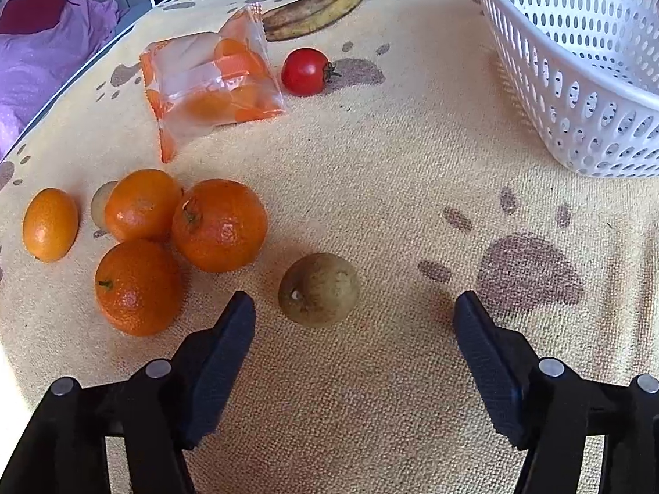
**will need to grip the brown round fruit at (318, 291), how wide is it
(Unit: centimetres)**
2.7

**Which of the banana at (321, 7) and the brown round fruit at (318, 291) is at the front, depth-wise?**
brown round fruit

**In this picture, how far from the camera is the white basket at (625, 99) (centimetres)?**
7.9

